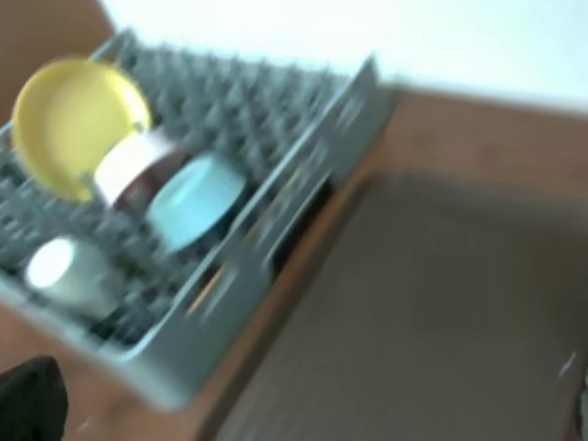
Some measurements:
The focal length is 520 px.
(1) Is the pixel column number of the white paper cup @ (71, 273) higher than that of the image's centre column?
Solution: no
(2) Assuming grippers parked at each side edge of the image and the closer one picks things up, will the left gripper pick up the brown tray @ (399, 406)?
Solution: no
(3) Pulling the white paper cup toward the side edge of the photo it's farthest from: left or right?
Solution: right
